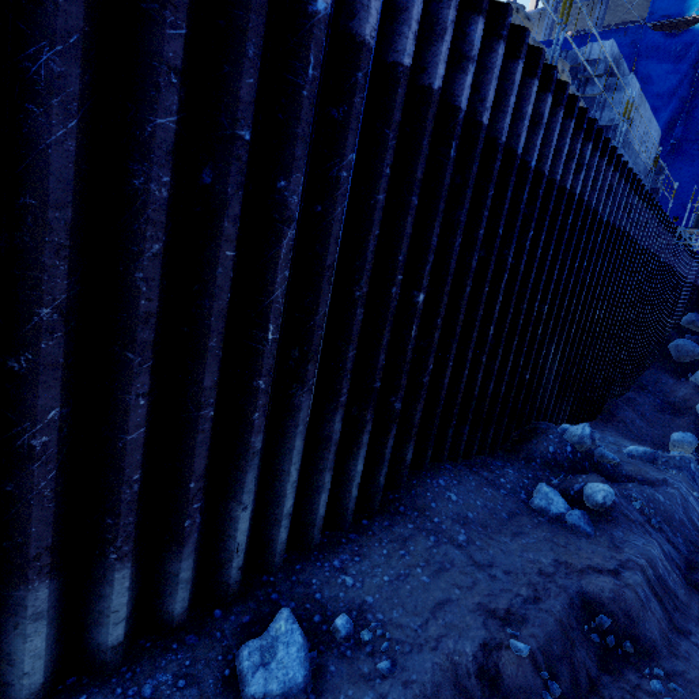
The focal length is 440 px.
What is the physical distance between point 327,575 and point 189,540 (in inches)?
63.2

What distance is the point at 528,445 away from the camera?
802cm

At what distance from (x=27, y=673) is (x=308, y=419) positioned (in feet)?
8.37

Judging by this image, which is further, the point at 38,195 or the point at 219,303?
the point at 219,303

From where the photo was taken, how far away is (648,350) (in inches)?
687

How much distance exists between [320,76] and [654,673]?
6558mm

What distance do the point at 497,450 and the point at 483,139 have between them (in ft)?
17.8

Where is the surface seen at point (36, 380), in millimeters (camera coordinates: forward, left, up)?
(2508, 1752, -166)

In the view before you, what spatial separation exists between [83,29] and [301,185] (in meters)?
1.55

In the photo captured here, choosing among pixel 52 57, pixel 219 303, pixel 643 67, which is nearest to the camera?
pixel 52 57

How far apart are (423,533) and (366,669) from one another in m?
1.76

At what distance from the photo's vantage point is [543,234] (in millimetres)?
6807

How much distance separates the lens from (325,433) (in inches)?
177

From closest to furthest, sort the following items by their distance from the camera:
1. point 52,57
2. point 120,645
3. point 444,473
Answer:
point 52,57 → point 120,645 → point 444,473

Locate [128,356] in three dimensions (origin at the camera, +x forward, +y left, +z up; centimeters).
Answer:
(284, 141, -4)

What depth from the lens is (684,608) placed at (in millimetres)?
5596

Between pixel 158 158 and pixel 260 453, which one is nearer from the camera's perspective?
pixel 158 158

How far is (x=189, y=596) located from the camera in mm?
3791

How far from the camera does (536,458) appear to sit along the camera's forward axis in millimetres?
7781

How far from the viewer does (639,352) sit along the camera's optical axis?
52.7 feet

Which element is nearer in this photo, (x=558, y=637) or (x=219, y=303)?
(x=219, y=303)

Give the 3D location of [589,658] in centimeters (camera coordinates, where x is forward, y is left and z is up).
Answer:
(443, -244, -312)

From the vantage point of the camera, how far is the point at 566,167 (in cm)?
689
